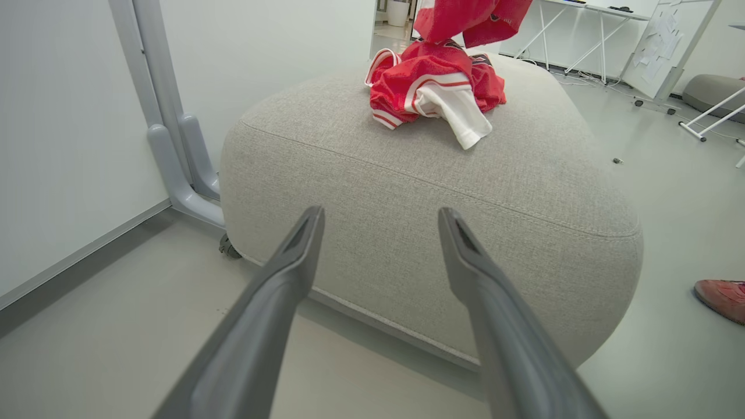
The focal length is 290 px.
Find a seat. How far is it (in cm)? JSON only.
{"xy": [408, 192], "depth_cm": 31.0}
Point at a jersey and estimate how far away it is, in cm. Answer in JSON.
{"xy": [430, 88], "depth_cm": 31.5}
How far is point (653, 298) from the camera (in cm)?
65.0
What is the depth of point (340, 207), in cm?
33.3
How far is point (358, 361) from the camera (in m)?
0.46
